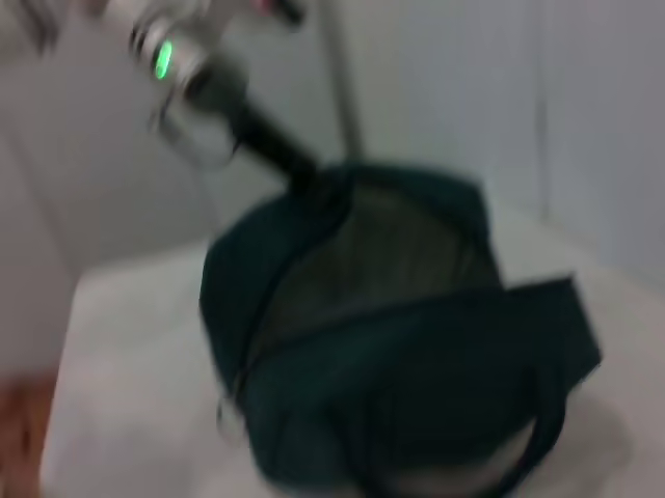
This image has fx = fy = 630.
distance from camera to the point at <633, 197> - 0.6 m
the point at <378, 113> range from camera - 1.1 m
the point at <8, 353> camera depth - 1.7 m
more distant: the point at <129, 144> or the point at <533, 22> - the point at <129, 144>
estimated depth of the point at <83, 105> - 1.4 m
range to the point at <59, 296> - 1.6 m
